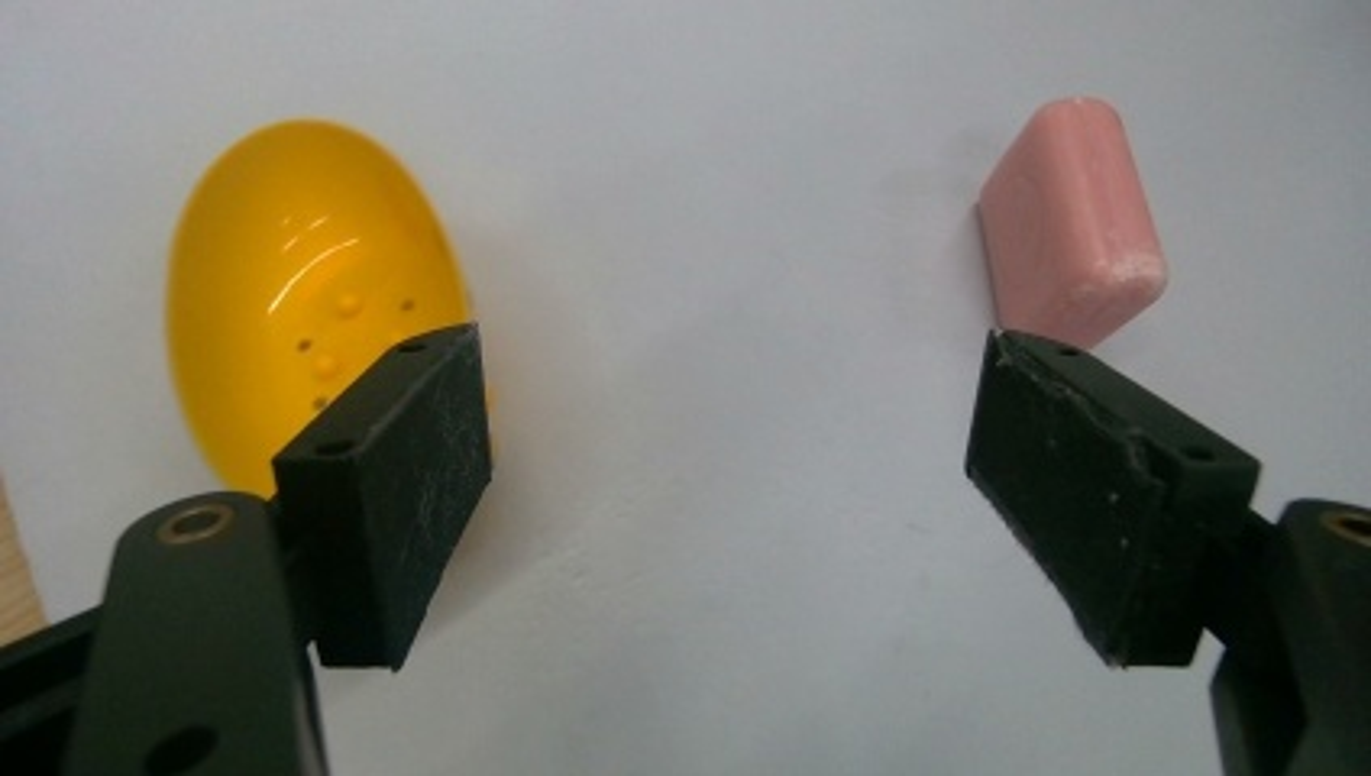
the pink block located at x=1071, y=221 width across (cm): 5.5
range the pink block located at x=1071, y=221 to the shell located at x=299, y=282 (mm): 236
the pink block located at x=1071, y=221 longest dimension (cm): 8.1
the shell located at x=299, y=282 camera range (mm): 210
